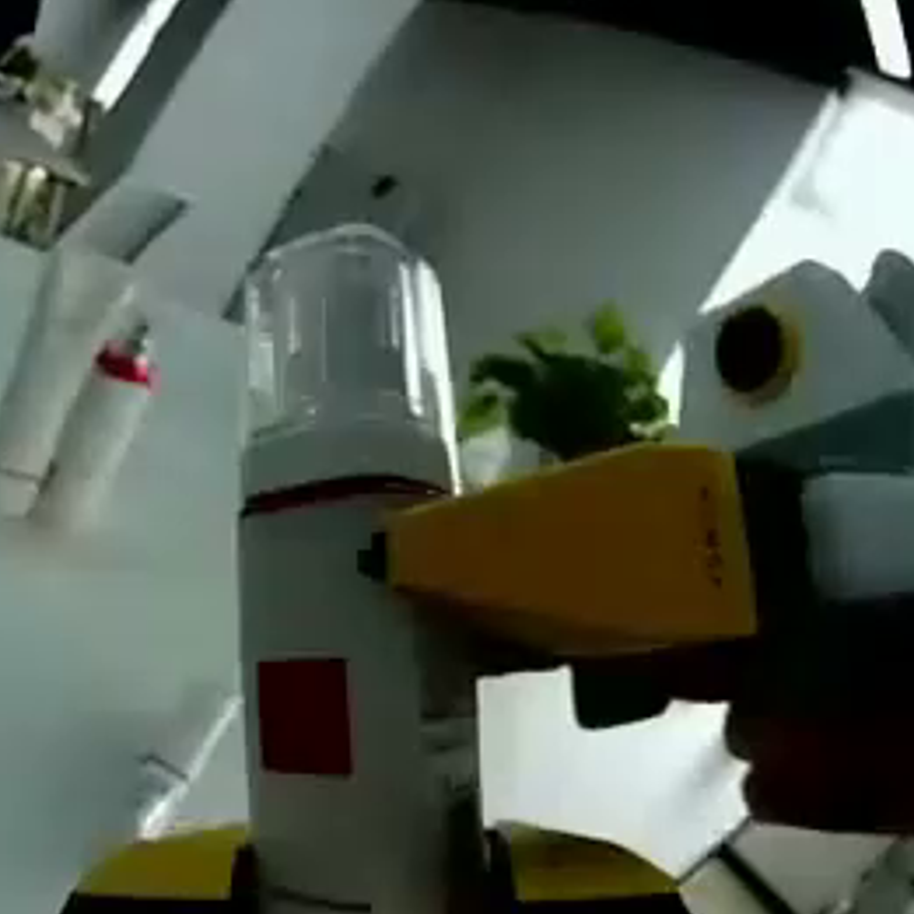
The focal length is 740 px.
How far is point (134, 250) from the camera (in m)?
1.883
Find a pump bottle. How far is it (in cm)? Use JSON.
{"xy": [344, 705], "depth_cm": 8.6}
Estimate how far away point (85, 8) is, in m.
4.568
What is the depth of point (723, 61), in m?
2.455
